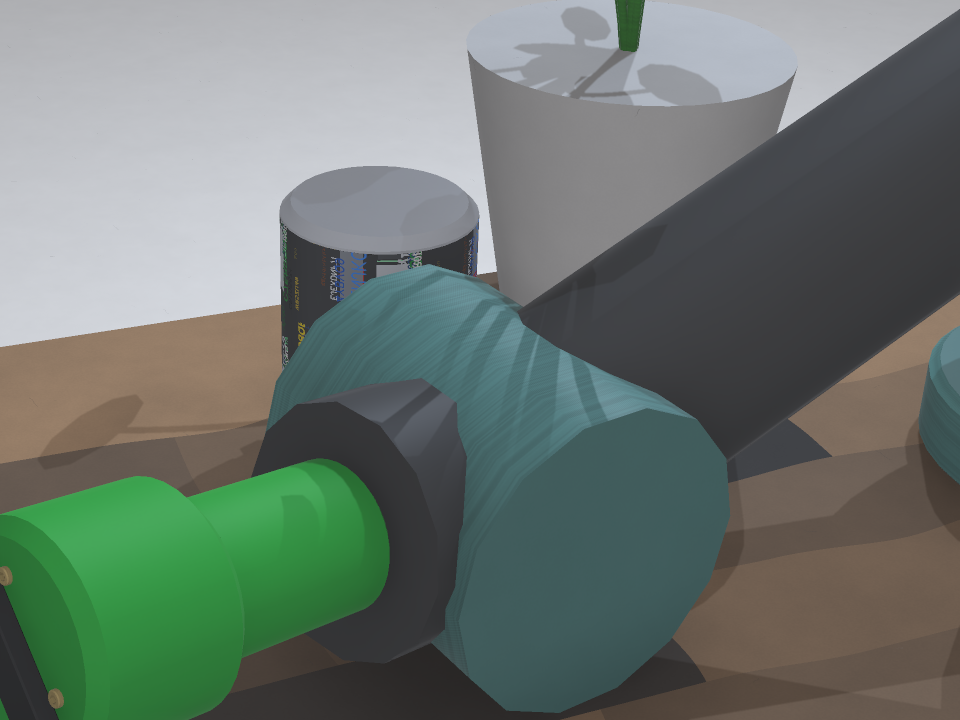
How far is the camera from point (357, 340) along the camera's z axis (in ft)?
1.899

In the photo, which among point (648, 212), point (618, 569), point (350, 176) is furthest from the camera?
point (648, 212)

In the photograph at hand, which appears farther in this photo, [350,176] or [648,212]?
[648,212]

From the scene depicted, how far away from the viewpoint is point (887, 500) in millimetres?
690

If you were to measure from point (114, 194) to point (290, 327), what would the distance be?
2.260 metres

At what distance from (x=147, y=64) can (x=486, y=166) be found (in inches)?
108.09

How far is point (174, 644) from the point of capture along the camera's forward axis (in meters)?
0.450

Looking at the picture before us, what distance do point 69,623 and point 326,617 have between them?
96 millimetres

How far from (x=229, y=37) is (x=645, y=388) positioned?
3.119 m

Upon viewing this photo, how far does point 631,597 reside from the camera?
0.564 meters

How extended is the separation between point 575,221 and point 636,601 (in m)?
0.219

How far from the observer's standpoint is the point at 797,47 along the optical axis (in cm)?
364.6

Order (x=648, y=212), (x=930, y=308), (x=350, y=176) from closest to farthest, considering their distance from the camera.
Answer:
(x=930, y=308), (x=350, y=176), (x=648, y=212)

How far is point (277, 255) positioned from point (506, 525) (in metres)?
2.184

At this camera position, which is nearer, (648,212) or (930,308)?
(930,308)

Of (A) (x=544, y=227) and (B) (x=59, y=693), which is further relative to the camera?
(A) (x=544, y=227)

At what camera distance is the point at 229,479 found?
68.5cm

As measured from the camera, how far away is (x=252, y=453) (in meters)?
0.702

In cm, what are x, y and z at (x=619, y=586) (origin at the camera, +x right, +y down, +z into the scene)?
(4.4, 7.2, 55.8)

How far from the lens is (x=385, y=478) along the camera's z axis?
52.1 cm

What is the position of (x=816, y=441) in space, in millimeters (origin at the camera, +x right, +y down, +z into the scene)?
(139, 34, 728)

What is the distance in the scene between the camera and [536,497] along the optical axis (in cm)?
51.7

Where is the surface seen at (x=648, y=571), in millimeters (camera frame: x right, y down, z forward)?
(54, 68, 564)
